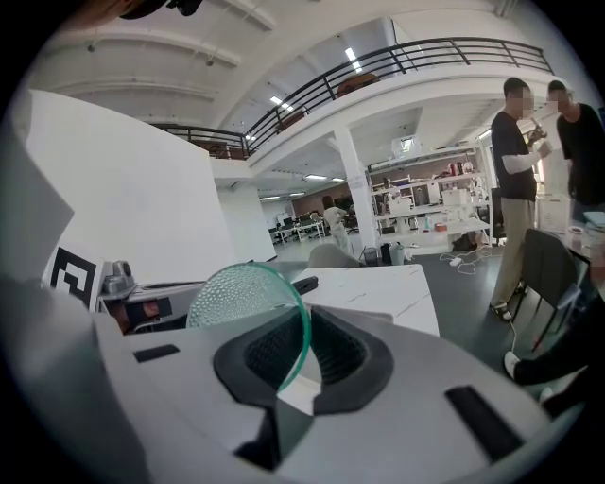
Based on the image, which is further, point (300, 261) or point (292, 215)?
point (292, 215)

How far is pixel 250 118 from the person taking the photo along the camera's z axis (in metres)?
4.614

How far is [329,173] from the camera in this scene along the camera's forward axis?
5.295 meters

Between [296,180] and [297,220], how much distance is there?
1992 mm

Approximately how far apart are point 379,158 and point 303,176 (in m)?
2.891

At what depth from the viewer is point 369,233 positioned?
2.279 meters

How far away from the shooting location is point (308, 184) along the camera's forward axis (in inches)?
236.81

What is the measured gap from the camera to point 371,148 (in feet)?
11.925

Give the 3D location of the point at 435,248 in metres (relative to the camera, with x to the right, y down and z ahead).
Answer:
(2.340, 0.198, 2.046)

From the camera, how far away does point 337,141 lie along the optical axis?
2.093 metres

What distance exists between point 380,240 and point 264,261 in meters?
3.748

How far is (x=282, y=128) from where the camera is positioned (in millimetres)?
2770

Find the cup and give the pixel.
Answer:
[247, 301]

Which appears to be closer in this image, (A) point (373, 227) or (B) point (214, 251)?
(B) point (214, 251)

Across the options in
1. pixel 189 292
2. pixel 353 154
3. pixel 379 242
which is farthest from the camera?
pixel 379 242

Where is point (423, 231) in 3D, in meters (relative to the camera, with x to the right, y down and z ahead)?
(2.017, -0.105, 2.024)

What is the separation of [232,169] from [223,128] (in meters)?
2.939

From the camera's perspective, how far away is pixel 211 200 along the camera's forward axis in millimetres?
1223
